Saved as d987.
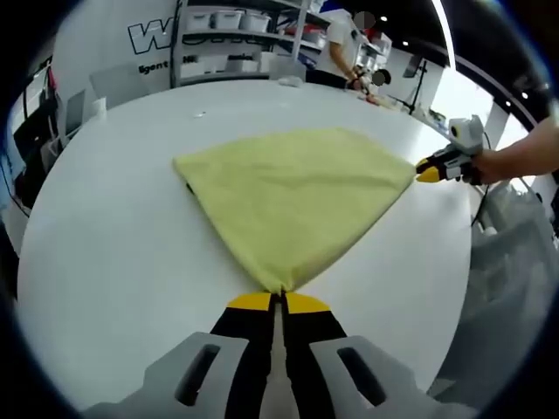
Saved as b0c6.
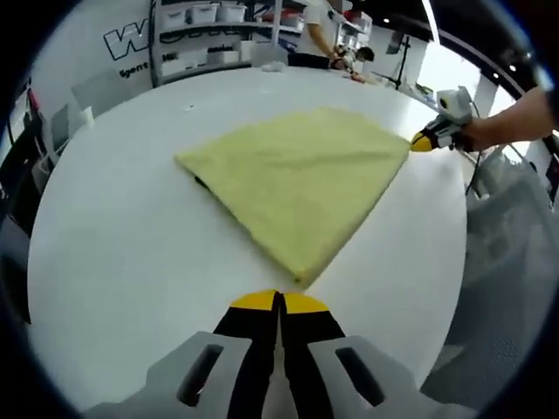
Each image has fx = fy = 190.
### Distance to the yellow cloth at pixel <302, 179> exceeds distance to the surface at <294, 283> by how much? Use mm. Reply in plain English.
The depth of the yellow cloth at pixel <302, 179> exceeds that of the surface at <294, 283> by 75 mm.

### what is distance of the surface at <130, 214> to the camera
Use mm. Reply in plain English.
In camera coordinates, the surface at <130, 214> has a depth of 151 mm.

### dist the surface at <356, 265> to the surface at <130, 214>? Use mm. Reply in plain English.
Taking depth into account, the surface at <356, 265> and the surface at <130, 214> are 231 mm apart.

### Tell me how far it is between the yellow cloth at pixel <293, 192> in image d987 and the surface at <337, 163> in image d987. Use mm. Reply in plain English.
The straight-line distance between the yellow cloth at pixel <293, 192> in image d987 and the surface at <337, 163> in image d987 is 105 mm.

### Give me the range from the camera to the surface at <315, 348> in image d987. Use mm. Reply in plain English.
Seen from the camera, the surface at <315, 348> in image d987 lies at a depth of 54 mm.

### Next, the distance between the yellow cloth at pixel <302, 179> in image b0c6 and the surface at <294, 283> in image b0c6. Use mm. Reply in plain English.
The real-world distance between the yellow cloth at pixel <302, 179> in image b0c6 and the surface at <294, 283> in image b0c6 is approximately 116 mm.

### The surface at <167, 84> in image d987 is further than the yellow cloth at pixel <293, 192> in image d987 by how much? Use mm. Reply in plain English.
Measured from the camera, the surface at <167, 84> in image d987 sits behind the yellow cloth at pixel <293, 192> in image d987 by 1413 mm.

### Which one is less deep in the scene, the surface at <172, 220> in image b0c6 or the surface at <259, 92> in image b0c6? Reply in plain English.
Between the surface at <259, 92> in image b0c6 and the surface at <172, 220> in image b0c6, the nearer to the camera turns out to be the surface at <172, 220> in image b0c6.

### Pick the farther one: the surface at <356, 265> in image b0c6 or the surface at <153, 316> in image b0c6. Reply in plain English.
Of the surface at <356, 265> in image b0c6 and the surface at <153, 316> in image b0c6, the one with the larger depth is the surface at <356, 265> in image b0c6.

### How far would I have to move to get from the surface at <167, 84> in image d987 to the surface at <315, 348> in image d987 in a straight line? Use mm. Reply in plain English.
The vector from the surface at <167, 84> in image d987 to the surface at <315, 348> in image d987 has a length of 2706 mm.

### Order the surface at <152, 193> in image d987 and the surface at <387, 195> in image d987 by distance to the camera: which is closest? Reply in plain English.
For the surface at <152, 193> in image d987 versus the surface at <387, 195> in image d987, closer to the camera is the surface at <152, 193> in image d987.

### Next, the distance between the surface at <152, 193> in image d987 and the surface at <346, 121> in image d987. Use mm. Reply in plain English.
Straight-line distance, the surface at <152, 193> in image d987 to the surface at <346, 121> in image d987: 498 mm.

